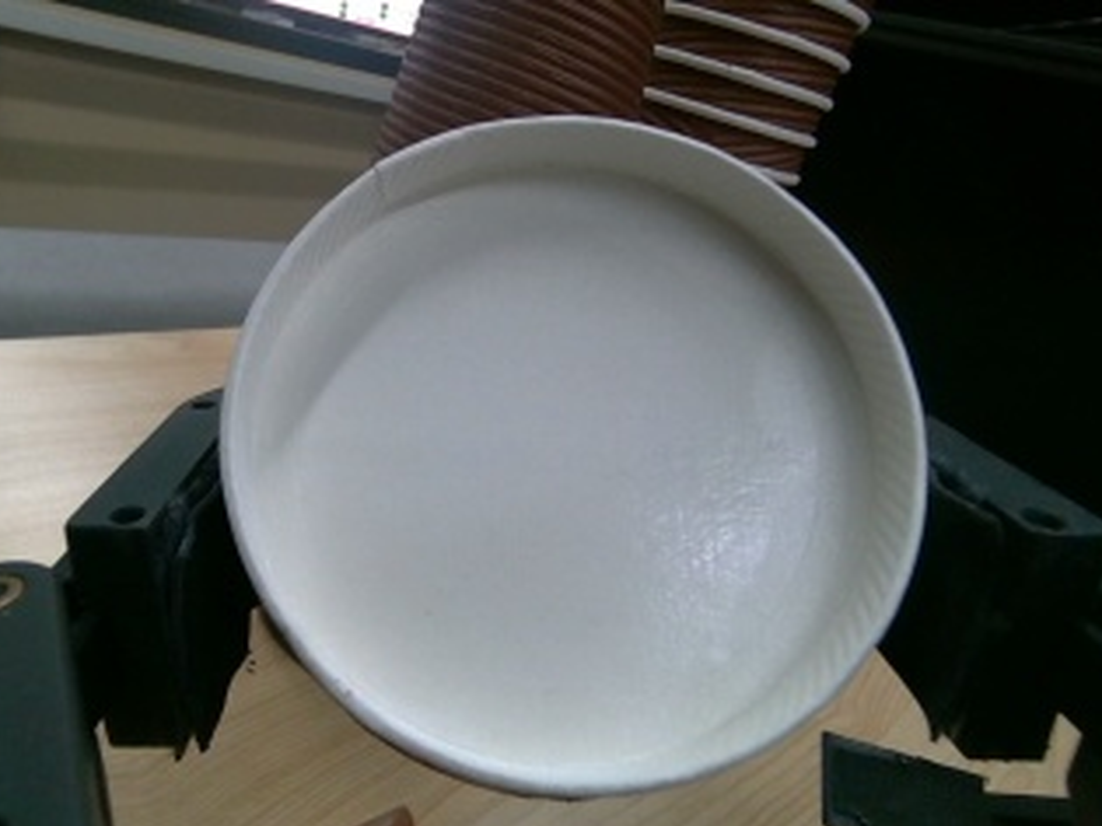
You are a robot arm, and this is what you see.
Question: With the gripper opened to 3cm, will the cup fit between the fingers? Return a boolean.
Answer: false

